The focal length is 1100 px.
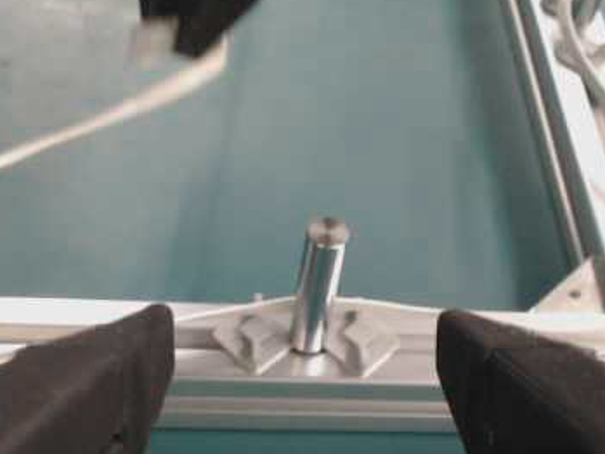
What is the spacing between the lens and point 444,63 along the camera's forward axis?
0.50 m

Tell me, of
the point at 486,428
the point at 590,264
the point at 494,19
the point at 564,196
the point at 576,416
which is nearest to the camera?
the point at 576,416

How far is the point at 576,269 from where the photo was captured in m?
0.41

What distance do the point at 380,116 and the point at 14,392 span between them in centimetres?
37.2

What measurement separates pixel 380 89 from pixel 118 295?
0.16 metres

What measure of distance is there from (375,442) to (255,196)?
11.7 centimetres

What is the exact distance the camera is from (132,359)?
0.14 meters

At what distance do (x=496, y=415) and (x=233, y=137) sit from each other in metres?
0.33

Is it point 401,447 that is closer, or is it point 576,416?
point 576,416

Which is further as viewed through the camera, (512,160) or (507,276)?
(512,160)

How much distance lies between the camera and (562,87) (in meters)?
0.46

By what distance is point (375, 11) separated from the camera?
20.62 inches

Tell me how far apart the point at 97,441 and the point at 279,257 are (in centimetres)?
28.3

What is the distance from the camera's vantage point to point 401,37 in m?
0.51

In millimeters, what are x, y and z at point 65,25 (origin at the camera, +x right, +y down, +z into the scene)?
(-105, -89, 490)

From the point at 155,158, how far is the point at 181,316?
106 millimetres

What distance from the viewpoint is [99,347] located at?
136mm

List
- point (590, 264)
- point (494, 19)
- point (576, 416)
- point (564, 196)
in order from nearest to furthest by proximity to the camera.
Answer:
point (576, 416), point (590, 264), point (564, 196), point (494, 19)

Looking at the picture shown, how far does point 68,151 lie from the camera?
43.9 cm

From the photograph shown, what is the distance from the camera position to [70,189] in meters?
0.42

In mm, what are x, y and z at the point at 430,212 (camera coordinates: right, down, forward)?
(51, -6, 440)

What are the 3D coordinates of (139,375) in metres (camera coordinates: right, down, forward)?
(-0.022, 0.020, 0.149)

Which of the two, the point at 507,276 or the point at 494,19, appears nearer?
the point at 507,276
